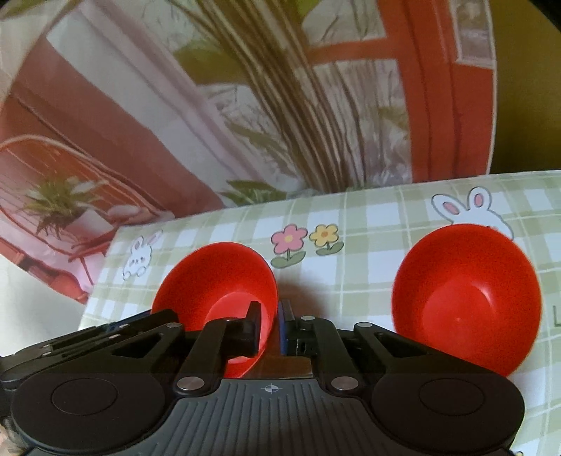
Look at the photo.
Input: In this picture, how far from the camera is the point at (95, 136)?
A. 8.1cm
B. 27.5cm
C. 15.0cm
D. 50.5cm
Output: B. 27.5cm
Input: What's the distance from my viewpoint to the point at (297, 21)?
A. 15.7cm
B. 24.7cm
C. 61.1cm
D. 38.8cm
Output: A. 15.7cm
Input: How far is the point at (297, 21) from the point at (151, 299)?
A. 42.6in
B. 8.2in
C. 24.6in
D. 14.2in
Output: D. 14.2in
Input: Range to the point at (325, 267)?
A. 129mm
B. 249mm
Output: B. 249mm
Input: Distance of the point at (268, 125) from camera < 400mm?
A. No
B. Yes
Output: B. Yes
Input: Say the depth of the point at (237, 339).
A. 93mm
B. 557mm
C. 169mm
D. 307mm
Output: A. 93mm
